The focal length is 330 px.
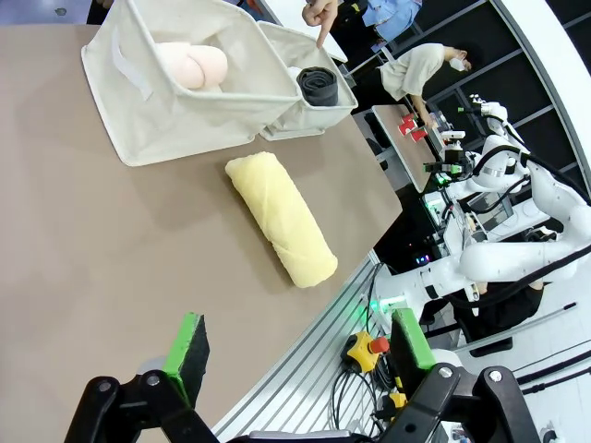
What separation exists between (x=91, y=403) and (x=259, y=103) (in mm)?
424

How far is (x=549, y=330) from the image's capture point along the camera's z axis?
2.332 meters

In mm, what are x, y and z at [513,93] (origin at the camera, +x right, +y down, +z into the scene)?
(2620, -1593, 3183)

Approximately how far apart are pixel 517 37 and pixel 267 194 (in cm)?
416.8

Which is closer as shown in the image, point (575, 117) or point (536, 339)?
point (536, 339)

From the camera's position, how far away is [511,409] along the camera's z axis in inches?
2.85

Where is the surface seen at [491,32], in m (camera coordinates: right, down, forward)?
(2.370, -2.338, 3.054)

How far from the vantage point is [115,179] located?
1.182 feet

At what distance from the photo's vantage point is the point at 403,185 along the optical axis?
198.9 centimetres

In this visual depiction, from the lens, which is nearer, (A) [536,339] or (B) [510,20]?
(A) [536,339]

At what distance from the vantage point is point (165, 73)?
0.985 ft

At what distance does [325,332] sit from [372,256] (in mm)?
418

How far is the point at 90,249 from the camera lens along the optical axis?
30.5cm

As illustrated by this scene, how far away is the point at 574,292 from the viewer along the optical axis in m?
2.437

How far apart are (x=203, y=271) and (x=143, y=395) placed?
0.329 metres

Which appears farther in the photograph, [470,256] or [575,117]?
[575,117]

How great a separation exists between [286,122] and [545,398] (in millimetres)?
2774

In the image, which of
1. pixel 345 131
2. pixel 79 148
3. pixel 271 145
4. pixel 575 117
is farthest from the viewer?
pixel 575 117

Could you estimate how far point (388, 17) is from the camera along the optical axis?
242.3 cm

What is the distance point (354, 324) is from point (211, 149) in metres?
0.612

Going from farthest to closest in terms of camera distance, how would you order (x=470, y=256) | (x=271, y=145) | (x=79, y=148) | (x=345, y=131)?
(x=345, y=131), (x=470, y=256), (x=271, y=145), (x=79, y=148)

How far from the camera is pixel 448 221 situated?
196.5cm

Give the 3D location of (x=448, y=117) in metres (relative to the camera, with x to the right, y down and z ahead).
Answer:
(1.918, -1.365, 3.741)
